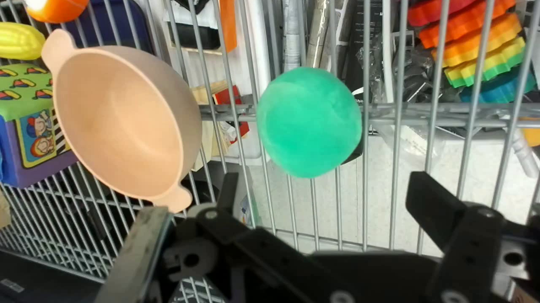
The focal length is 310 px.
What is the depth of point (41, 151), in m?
0.266
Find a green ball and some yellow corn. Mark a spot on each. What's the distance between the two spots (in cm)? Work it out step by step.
Green ball: pixel (308, 110), depth ≈ 19.5 cm
Yellow corn: pixel (21, 38), depth ≈ 26.4 cm
Offset in the image plane ≈ 24.6 cm
Depth offset = 26.4 - 19.5 = 6.9 cm
Total distance = √(offset in the image plane² + depth offset²) = √(24.6² + 6.9²) = 25.5 cm
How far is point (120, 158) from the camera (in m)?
0.263
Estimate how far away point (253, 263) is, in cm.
8.5
